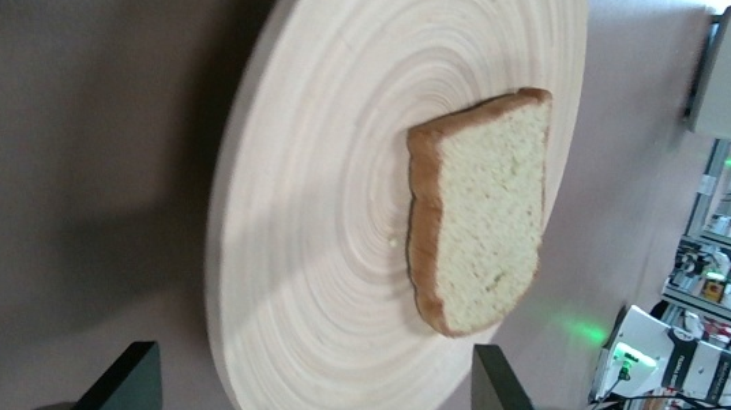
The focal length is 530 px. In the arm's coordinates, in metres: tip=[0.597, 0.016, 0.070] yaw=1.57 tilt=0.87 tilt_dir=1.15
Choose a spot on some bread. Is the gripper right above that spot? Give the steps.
Bread: pixel (476, 164)
Where the gripper would land: (236, 320)
Error right in the picture ≈ 0.169 m
Error up in the picture ≈ 0.008 m
Picture right, in the arm's axes = (cos(yaw), sin(yaw)) = (cos(1.57), sin(1.57)) = (0.001, 1.000)
Picture up, in the arm's axes = (-sin(yaw), cos(yaw)) = (-1.000, 0.001)
Move = error right · picture right + error up · picture up = 0.169 · (0.001, 1.000) + 0.008 · (-1.000, 0.001) = (-0.008, 0.169) m
Target = tip + move = (0.597, 0.016) + (-0.008, 0.169) = (0.589, 0.185) m
Length of the move = √((-0.008)² + 0.169²) = 0.169 m
Lined up (within 0.02 m)? 0.169 ≥ 0.02, so no
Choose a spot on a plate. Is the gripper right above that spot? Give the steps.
Plate: pixel (437, 3)
Where the gripper would land: (236, 320)
Error right in the picture ≈ 0.138 m
Error up in the picture ≈ 0.098 m
Picture right, in the arm's axes = (cos(yaw), sin(yaw)) = (cos(1.57), sin(1.57)) = (0.001, 1.000)
Picture up, in the arm's axes = (-sin(yaw), cos(yaw)) = (-1.000, 0.001)
Move = error right · picture right + error up · picture up = 0.138 · (0.001, 1.000) + 0.098 · (-1.000, 0.001) = (-0.098, 0.138) m
Target = tip + move = (0.597, 0.016) + (-0.098, 0.138) = (0.499, 0.154) m
Length of the move = √((-0.098)² + 0.138²) = 0.169 m
Lined up (within 0.02 m)? 0.169 ≥ 0.02, so no
